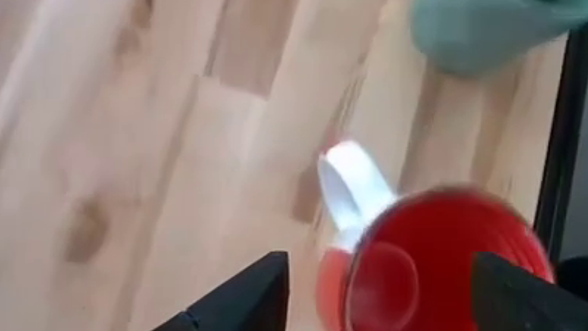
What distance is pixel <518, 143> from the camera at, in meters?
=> The depth is 0.301m.
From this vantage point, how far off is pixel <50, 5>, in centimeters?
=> Somewhere near 27.7cm.
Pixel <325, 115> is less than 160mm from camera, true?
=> nope
